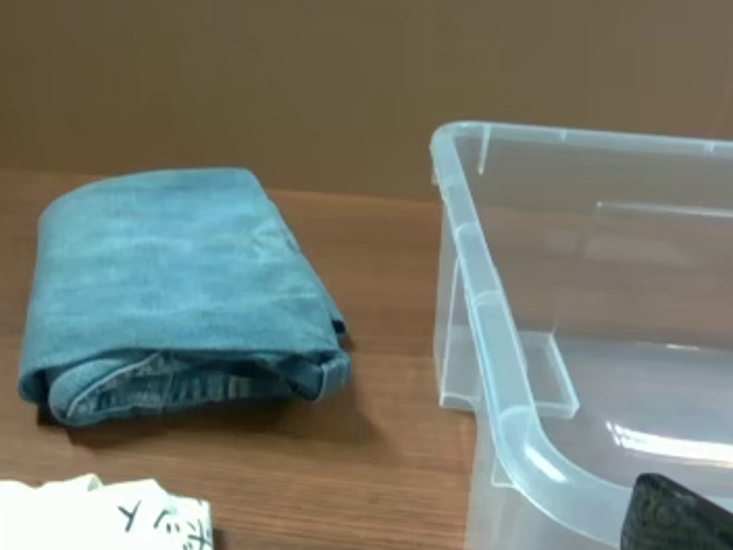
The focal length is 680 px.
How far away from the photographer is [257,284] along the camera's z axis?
387 mm

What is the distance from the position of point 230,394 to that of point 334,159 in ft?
1.008

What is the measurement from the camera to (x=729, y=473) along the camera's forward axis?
0.357 m

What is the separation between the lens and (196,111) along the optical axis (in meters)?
0.582

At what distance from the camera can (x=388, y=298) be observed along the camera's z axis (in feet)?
1.547

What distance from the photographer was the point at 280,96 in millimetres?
575

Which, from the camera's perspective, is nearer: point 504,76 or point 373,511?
point 373,511

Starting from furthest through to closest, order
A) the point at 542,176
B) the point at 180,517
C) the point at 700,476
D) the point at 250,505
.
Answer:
the point at 542,176
the point at 700,476
the point at 250,505
the point at 180,517

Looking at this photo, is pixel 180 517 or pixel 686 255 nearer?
pixel 180 517

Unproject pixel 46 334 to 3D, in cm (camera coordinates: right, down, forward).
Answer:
(-16.4, 3.0, 33.3)

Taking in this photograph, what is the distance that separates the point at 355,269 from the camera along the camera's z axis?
0.502 meters

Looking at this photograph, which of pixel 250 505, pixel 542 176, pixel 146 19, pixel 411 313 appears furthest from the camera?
pixel 146 19

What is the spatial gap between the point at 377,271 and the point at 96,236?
0.200 metres

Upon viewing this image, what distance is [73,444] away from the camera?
32.3 centimetres

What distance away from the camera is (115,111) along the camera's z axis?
58.3 cm

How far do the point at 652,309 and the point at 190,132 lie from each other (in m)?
0.398

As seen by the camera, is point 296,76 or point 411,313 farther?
point 296,76

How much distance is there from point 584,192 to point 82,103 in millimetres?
433

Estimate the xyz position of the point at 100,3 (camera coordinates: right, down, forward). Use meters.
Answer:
(-0.220, -0.225, 0.539)

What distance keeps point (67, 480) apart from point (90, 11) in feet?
1.330

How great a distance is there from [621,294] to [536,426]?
0.280 metres

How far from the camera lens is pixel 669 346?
44.7 cm

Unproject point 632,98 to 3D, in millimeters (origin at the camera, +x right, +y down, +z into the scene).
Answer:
(216, -145, 573)
